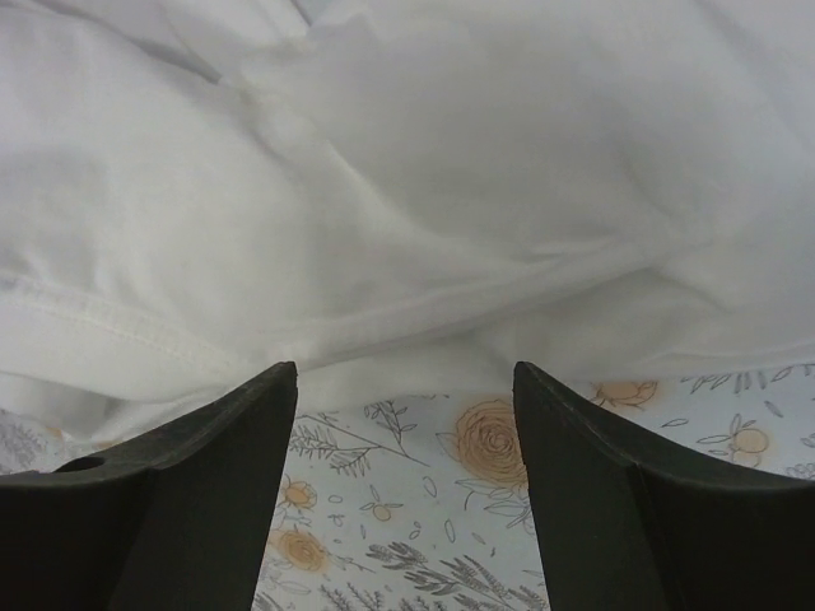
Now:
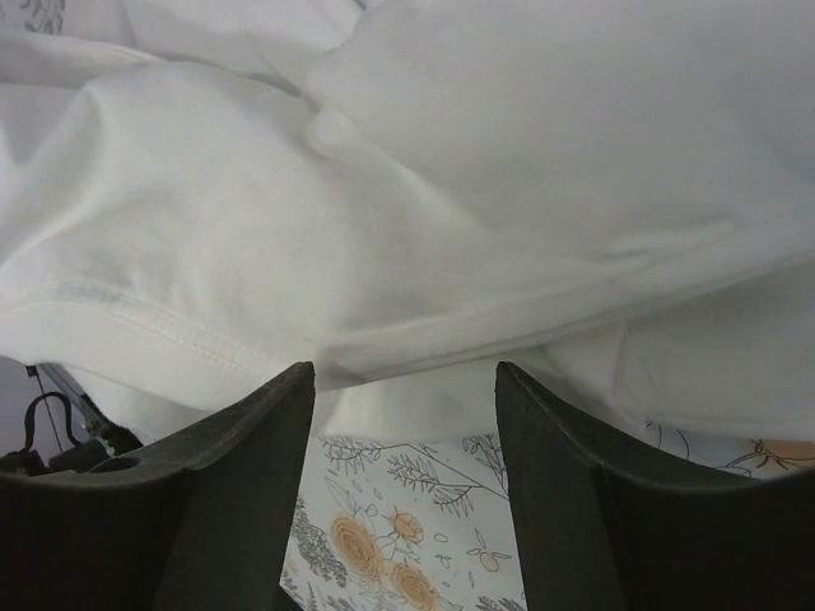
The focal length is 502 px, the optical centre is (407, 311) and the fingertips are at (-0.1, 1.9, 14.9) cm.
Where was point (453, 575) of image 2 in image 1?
[345, 531]
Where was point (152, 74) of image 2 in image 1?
[41, 26]
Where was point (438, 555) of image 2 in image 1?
[331, 515]
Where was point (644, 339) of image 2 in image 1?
[535, 318]
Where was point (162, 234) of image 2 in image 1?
[67, 213]
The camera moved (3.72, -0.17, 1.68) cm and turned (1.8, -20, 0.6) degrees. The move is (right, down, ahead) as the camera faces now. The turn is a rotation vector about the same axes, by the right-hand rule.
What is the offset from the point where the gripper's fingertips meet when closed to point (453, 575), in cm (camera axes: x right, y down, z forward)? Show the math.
Same point in image 1: (345, 531)
Lens distortion: small
Without the rotation = (345, 531) rotated by (-1.8, 20, -0.6) degrees = (525, 554)
Disparity in x = 525 - 453 = 72 px
Pixels from centre = 525 - 407 = 118 px
Depth = (focal length × move right - pixels from centre × move ahead) / disparity = (502 × 3.72 - 118 × 1.68) / 72 = (1867.44 - 198.24) / 72 = 1669.2 / 72 = 23.2 cm
Right of the camera ≈ 2.1 cm
Down from the camera ≈ 12.4 cm
From the fingertips = (right, down, depth) - fingertips = (2.1, 12.4, 23.2) - (-0.1, 1.9, 14.9) = (2.2, 10.5, 8.3) cm
Between the fingers? no
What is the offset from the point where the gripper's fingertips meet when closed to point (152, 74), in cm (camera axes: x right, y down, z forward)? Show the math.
Same point in image 1: (41, 26)
Lens distortion: small
Without the rotation = (41, 26) rotated by (-1.8, 20, -0.6) degrees = (263, 92)
Disparity in x = 263 - 152 = 111 px
Pixels from centre = 263 - 407 = -144 px
Depth = (focal length × move right - pixels from centre × move ahead) / disparity = (502 × 3.72 - (-144) × 1.68) / 111 = (1867.44 - (-241.92)) / 111 = 2109.36 / 111 = 19.0 cm
Right of the camera ≈ -9.8 cm
Down from the camera ≈ -9.1 cm
From the fingertips = (right, down, depth) - fingertips = (-9.8, -9.1, 19.0) - (-0.1, 1.9, 14.9) = (-9.7, -11.0, 4.1) cm
Between the fingers? no
